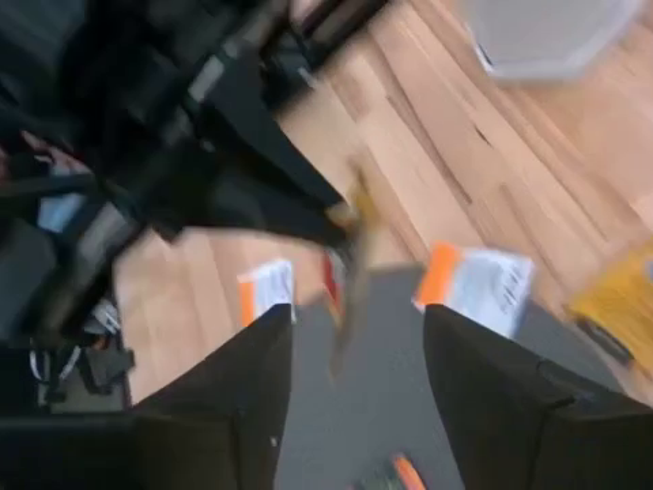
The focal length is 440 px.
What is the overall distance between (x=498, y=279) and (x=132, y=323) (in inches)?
19.07

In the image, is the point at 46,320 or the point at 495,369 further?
the point at 46,320

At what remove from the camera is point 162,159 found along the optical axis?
14.6 centimetres

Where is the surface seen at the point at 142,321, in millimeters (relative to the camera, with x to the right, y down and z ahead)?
(-249, 104, 590)

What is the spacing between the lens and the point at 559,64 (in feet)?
1.116

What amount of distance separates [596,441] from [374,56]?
48.3cm

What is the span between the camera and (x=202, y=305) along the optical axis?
20.90 inches

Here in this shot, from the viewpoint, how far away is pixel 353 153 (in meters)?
0.460

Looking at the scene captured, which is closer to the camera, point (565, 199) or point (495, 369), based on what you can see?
point (495, 369)

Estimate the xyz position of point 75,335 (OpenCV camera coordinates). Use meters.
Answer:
(-0.099, 0.036, 0.171)

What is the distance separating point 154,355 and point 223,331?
0.125 meters

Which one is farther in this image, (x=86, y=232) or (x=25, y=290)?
(x=86, y=232)

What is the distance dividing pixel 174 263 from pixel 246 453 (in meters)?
0.552

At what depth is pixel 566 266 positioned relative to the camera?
0.321 metres

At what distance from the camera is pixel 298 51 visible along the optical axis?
516 millimetres

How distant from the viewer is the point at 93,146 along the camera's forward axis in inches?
5.83

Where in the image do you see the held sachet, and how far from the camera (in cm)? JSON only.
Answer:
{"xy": [353, 257], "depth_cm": 17.6}

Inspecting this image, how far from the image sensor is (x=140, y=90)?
14.6cm
